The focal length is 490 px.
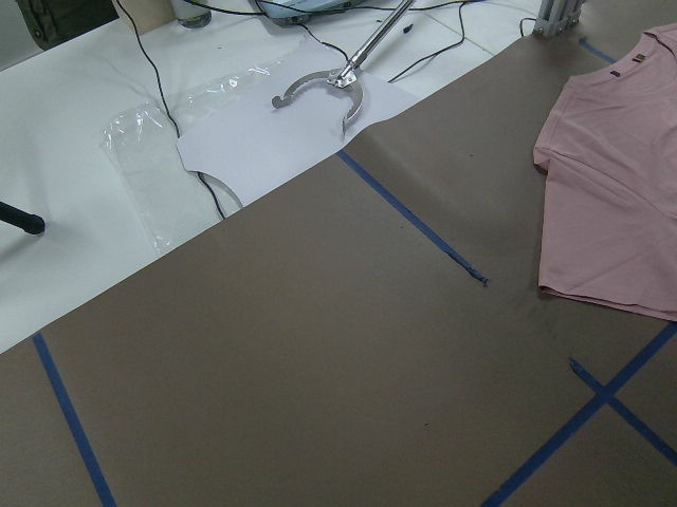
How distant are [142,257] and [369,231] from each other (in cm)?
33.5

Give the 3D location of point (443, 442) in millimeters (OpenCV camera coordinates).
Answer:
(92, 163, 432)

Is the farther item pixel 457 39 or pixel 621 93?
pixel 457 39

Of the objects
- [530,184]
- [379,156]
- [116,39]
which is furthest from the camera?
[116,39]

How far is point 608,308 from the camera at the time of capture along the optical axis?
489 millimetres

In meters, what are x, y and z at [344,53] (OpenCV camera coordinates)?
(0.010, -0.374, 0.904)

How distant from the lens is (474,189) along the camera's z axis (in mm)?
582

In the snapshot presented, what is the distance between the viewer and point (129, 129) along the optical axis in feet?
2.708

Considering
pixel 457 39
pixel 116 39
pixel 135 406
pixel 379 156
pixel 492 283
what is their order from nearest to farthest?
pixel 135 406 < pixel 492 283 < pixel 379 156 < pixel 457 39 < pixel 116 39

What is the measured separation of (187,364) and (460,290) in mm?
286

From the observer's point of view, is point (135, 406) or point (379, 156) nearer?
point (135, 406)

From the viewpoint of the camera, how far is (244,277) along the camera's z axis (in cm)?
53.6

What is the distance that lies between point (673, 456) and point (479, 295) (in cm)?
21.2

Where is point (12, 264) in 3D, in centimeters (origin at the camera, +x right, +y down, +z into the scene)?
(-46.3, 1.2, 69.4)

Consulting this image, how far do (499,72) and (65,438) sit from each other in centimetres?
68.6

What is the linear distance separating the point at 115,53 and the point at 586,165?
86.1 centimetres

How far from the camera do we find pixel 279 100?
820 mm

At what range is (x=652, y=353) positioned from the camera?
18.20 inches

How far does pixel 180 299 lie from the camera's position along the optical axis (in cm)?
52.7

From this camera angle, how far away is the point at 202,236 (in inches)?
22.39

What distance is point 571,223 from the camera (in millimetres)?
547

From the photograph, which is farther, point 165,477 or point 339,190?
point 339,190

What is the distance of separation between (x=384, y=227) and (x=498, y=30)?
585 millimetres
